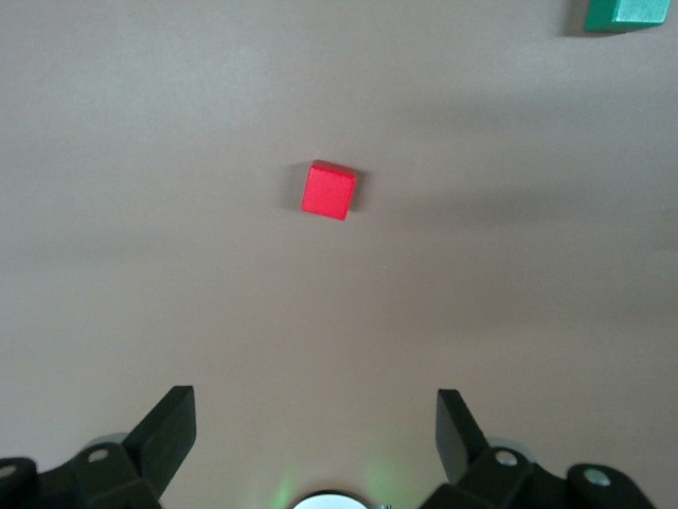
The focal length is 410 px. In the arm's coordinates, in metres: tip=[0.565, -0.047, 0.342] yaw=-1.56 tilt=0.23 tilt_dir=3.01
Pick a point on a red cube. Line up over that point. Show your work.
Red cube: pixel (327, 192)
Going straight down, the gripper lands at: (342, 220)
Error right in the picture ≈ -0.013 m
Error up in the picture ≈ 0.042 m
Picture right, in the arm's axes = (cos(yaw), sin(yaw)) = (cos(-1.56), sin(-1.56)) = (0.011, -1.000)
Picture up, in the arm's axes = (-sin(yaw), cos(yaw)) = (1.000, 0.011)
Move = error right · picture right + error up · picture up = -0.013 · (0.011, -1.000) + 0.042 · (1.000, 0.011) = (0.042, 0.013) m
New position = tip + move = (0.565, -0.047) + (0.042, 0.013) = (0.607, -0.034) m
Length of the move = √(0.042² + 0.013²) = 0.044 m
Already lined up (within 0.02 m)? 0.044 ≥ 0.02, so no
